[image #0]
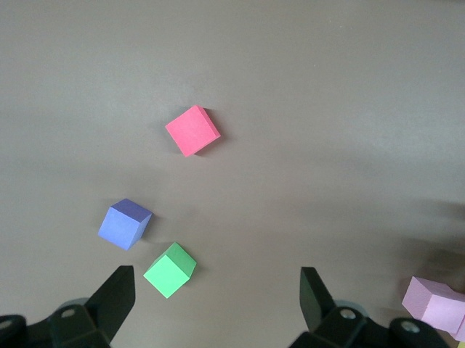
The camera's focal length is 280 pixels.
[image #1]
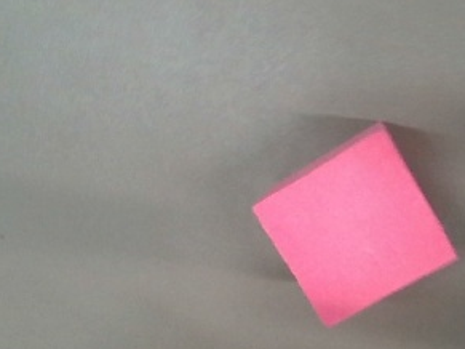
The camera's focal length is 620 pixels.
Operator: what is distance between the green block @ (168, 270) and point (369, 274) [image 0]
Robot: 37.4 centimetres
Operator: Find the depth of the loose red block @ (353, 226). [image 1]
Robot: 24.5 centimetres
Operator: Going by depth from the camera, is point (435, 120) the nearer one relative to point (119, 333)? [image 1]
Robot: Yes
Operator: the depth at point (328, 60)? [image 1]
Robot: 29.6 centimetres
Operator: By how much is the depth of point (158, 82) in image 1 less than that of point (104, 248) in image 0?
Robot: 24.3 centimetres
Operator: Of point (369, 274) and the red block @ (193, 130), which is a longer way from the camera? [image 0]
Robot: Point (369, 274)
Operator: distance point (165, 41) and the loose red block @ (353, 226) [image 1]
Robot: 13.6 centimetres
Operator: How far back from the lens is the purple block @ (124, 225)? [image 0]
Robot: 48.3 centimetres
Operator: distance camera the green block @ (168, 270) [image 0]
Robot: 48.9 centimetres
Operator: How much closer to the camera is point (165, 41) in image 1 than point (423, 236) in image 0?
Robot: 19.8 centimetres
